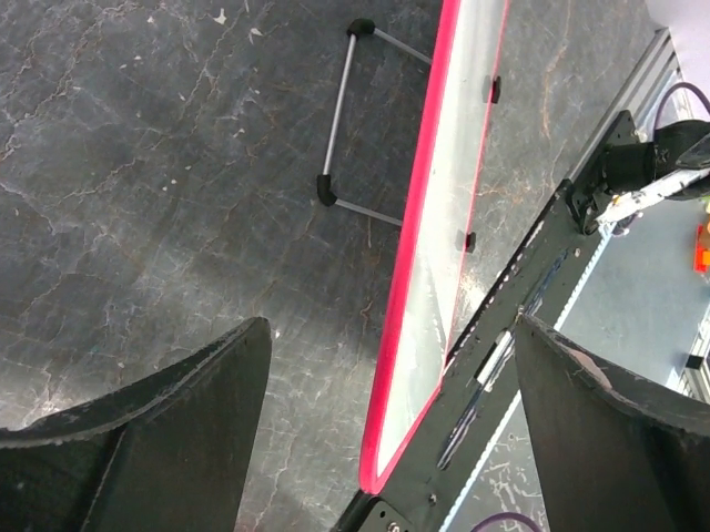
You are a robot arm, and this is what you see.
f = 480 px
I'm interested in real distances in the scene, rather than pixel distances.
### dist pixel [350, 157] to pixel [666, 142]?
39.0 centimeters

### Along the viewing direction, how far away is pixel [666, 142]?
52.5 centimeters

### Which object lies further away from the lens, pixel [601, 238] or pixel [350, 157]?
pixel [601, 238]

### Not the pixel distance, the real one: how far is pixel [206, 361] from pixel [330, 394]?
30.3 centimeters

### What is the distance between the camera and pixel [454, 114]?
20.3 centimeters

